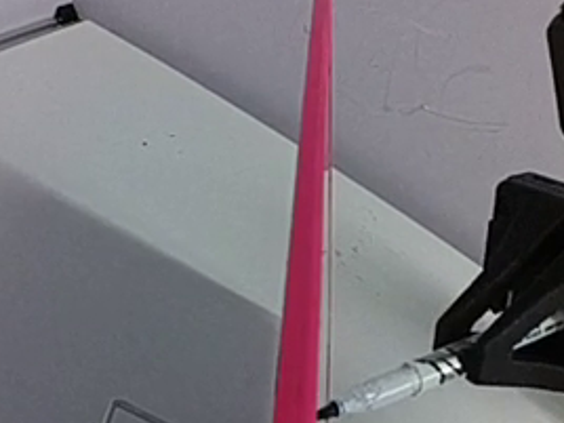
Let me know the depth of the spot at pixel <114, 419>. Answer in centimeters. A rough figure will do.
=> 42 cm
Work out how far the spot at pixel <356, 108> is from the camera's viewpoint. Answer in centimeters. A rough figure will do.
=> 83 cm
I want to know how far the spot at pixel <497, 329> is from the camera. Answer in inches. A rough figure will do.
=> 8 in
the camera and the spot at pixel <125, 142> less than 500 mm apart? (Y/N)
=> N
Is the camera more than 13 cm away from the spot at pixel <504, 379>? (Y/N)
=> Y
